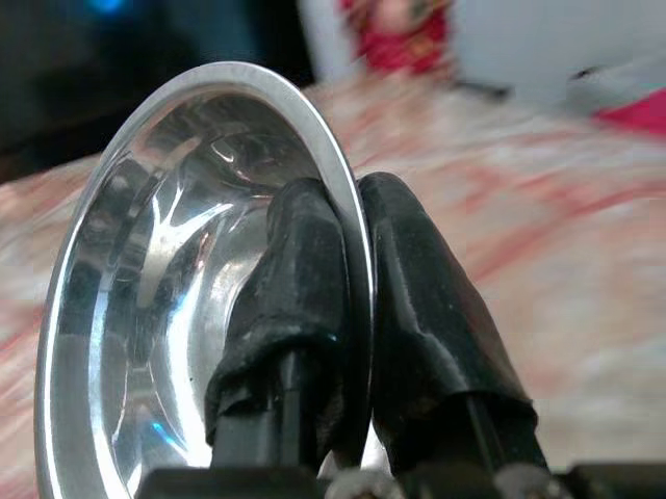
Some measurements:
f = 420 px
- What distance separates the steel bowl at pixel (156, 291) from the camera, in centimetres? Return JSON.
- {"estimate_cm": 16.2}
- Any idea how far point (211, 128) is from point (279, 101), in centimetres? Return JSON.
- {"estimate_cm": 5.0}
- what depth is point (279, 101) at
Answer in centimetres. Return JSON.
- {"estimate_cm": 9.3}
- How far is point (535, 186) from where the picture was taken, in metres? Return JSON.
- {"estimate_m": 0.370}
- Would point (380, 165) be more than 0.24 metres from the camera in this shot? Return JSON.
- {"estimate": true}
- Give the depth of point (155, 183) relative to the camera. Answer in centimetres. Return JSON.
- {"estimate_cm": 15.5}
